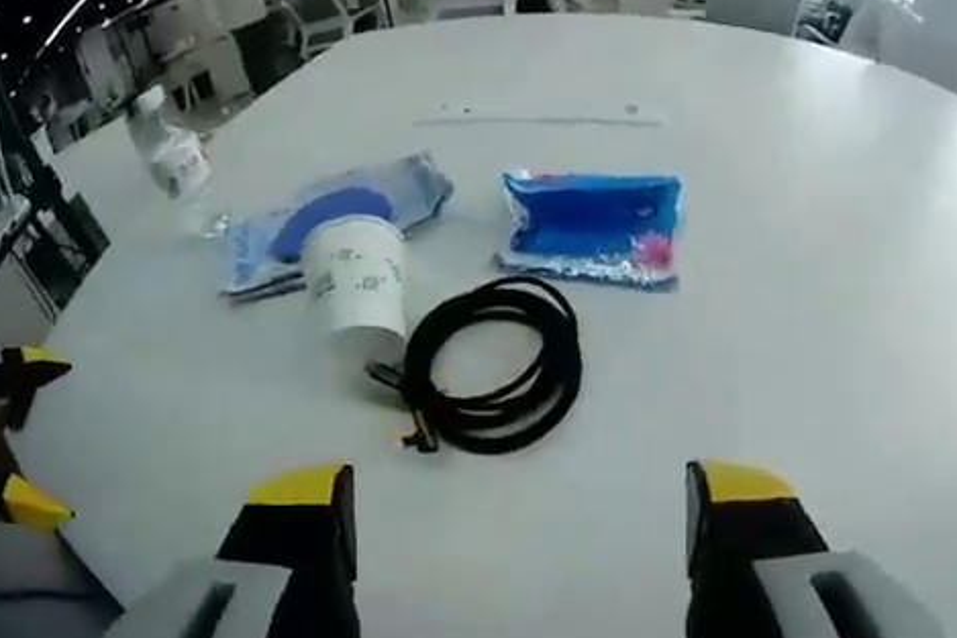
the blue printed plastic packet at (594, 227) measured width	7.4 centimeters
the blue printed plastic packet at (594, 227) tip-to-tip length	11.5 centimeters
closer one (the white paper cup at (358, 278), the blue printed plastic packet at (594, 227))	the white paper cup
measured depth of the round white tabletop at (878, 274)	25.9 centimeters
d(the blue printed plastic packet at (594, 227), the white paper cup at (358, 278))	16.3 centimeters
